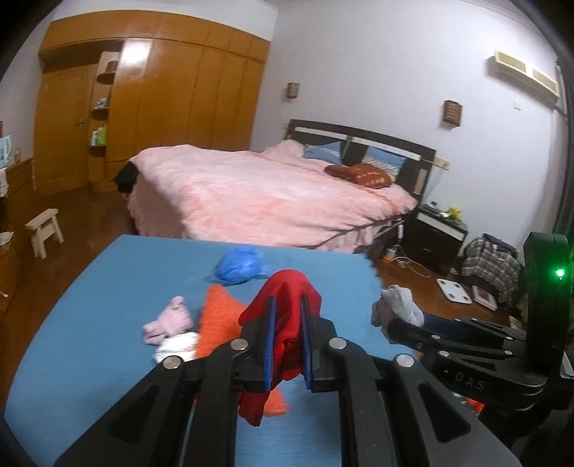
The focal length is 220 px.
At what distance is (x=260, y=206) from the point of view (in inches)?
27.04

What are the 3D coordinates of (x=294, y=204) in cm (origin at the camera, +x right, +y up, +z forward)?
(2.6, 14.4, 77.2)

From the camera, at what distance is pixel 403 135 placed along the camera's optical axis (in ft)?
6.047

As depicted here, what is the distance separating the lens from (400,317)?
158 millimetres

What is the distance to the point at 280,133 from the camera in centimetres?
294.3

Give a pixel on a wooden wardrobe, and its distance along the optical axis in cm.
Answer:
[161, 104], 207.6 cm

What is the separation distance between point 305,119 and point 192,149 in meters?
1.707

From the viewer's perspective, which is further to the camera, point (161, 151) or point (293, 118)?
point (293, 118)

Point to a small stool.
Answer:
[43,230]

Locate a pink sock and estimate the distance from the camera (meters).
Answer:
(169, 320), 0.221 meters

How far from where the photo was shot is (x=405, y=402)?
1.78 inches

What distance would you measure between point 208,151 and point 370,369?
6.158ft

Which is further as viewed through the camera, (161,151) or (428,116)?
(428,116)

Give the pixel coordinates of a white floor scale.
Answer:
(454, 291)

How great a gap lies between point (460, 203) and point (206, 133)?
3.316m

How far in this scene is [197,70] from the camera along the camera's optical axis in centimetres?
212.9

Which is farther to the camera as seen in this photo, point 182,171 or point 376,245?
point 376,245

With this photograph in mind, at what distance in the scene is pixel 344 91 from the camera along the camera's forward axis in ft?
6.958

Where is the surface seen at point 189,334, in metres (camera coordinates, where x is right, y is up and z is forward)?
(-0.098, -0.091, 0.194)

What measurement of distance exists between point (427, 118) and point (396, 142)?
1.492ft

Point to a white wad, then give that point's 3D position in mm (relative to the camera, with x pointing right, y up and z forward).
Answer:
(178, 345), at (-109, -100, 184)

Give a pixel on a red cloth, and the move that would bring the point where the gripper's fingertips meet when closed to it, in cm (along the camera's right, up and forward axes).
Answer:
(287, 325), offset (0.1, -0.5, -2.7)

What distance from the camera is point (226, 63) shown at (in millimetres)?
2331
